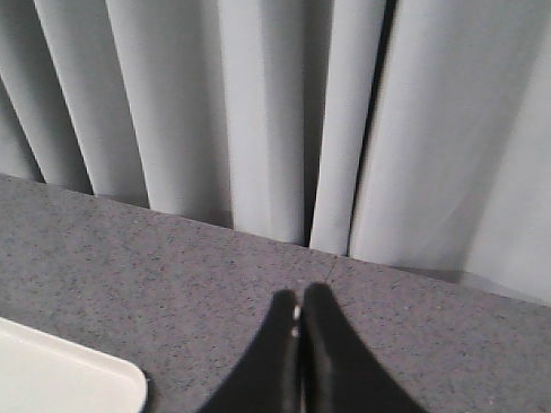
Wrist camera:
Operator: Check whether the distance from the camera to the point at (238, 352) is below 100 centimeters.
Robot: yes
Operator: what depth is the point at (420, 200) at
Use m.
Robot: 0.521 meters
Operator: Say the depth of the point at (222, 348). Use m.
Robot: 0.505 meters
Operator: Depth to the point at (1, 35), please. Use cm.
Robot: 57.4 centimeters
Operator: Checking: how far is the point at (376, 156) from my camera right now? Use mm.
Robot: 489 millimeters
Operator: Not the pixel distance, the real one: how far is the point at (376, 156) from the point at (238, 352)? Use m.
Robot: 0.212 meters
